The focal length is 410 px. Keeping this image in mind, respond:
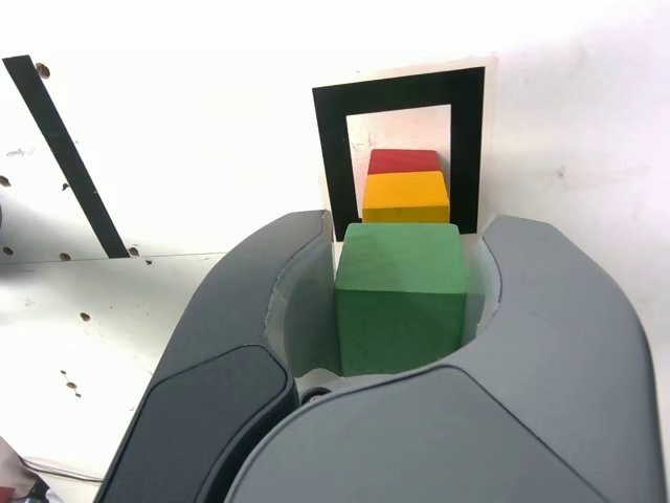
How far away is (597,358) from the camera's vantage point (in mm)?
61

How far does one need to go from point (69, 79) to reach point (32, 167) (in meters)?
0.079

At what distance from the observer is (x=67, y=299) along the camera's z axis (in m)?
0.362

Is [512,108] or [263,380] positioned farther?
[512,108]

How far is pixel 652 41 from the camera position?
20.7 cm

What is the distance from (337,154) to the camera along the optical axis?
259 millimetres

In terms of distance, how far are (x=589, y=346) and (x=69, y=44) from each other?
0.985 ft

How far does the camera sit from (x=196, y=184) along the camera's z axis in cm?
28.3

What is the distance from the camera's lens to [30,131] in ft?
0.905

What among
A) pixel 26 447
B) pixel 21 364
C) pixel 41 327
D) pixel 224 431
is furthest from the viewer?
pixel 26 447

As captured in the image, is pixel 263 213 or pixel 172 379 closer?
pixel 172 379

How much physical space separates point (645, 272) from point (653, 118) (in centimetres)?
10.9

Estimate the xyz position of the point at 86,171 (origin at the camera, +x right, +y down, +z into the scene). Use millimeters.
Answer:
(-174, -57, 288)

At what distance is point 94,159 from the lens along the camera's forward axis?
0.925 ft

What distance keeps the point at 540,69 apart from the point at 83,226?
33.1 centimetres

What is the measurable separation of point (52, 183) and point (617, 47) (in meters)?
0.368

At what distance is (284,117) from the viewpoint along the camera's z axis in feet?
0.822

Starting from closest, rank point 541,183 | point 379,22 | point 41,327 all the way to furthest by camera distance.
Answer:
1. point 379,22
2. point 541,183
3. point 41,327

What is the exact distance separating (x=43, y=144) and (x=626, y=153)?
1.233 ft

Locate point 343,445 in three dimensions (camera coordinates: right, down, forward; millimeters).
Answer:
(2, 25, 53)

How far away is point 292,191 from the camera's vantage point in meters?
0.278

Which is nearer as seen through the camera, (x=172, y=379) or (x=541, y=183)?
(x=172, y=379)

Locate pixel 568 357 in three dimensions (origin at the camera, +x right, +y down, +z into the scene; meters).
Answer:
(0.036, 0.016, 0.061)
